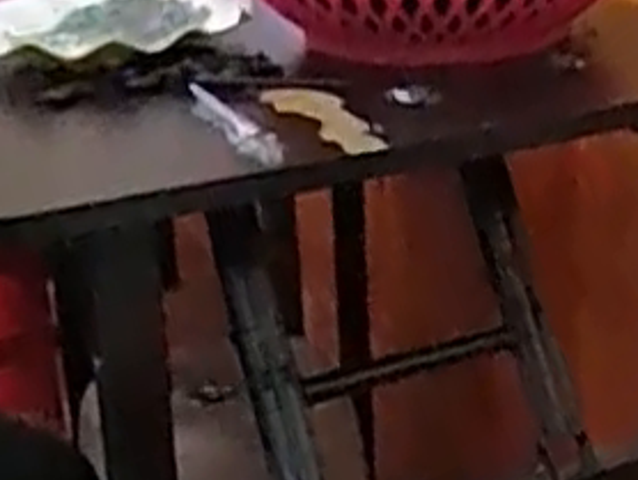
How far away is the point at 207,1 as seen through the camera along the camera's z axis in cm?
94.4

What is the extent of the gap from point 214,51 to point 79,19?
0.17m

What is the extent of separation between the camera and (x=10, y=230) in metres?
0.65

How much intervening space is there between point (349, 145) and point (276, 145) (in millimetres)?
37

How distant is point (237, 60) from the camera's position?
0.84 meters

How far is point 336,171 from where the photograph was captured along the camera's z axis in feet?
2.23

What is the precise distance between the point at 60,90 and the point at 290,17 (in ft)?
0.56

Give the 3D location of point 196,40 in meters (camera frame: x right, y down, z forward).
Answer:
(-0.077, -0.125, 0.856)

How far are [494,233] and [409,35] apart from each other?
13.1 centimetres

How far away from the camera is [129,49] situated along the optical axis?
0.83 metres

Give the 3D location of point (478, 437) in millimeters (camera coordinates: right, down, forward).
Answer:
(171, 210, 1465)

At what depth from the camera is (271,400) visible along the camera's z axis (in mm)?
781

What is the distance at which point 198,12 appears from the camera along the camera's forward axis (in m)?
0.94

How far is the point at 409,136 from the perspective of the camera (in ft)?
2.28

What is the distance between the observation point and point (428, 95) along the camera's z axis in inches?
30.08

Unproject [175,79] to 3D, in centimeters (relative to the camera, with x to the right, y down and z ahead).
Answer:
(-8.5, -9.6, 81.8)
